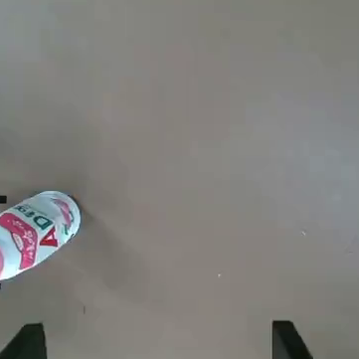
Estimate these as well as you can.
(1) How far laterally do the gripper fingers have to travel to be aligned with the bottle at (28, 231)?
Solution: Left: 4.9 in
(2) would 10 in of forward travel leave the gripper short of the bottle at (28, 231)
Solution: No
